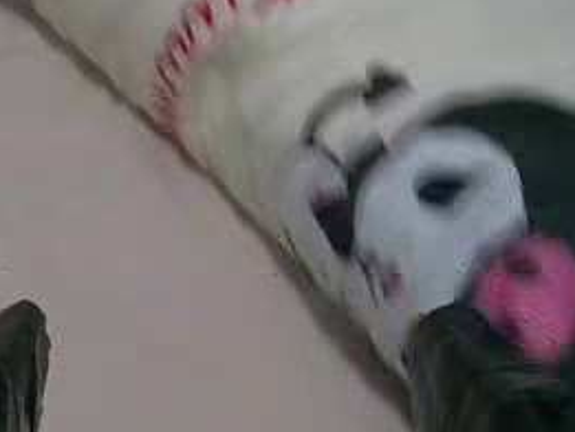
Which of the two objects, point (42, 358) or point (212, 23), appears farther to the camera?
point (212, 23)

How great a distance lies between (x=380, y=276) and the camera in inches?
13.06

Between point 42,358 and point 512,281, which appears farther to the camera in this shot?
point 512,281

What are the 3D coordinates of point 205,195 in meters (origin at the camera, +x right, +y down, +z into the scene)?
(-0.041, -0.010, 0.446)

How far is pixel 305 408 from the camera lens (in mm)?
355

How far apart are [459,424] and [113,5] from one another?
1.361ft

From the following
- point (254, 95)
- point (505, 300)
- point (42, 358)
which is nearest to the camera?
point (42, 358)

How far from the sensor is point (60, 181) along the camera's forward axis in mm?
442

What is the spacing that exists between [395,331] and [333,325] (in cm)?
6.2

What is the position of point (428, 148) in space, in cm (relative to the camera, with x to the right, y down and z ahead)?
(4.9, -2.4, 33.3)

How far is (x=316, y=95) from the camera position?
1.227ft

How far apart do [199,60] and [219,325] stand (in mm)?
129

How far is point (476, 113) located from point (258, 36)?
0.368 feet

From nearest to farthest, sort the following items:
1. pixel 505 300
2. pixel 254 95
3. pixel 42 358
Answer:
pixel 42 358 → pixel 505 300 → pixel 254 95

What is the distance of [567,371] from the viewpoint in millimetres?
284

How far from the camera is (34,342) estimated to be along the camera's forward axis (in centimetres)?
9.9

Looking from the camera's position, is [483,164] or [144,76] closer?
[483,164]

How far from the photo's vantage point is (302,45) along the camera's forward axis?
390 mm

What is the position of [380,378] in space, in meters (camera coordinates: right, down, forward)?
(0.036, 0.065, 0.371)

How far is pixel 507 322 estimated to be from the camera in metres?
0.295

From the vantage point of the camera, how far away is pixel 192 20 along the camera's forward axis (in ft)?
1.398

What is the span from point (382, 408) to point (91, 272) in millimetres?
139

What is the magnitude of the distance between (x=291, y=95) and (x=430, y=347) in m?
0.283
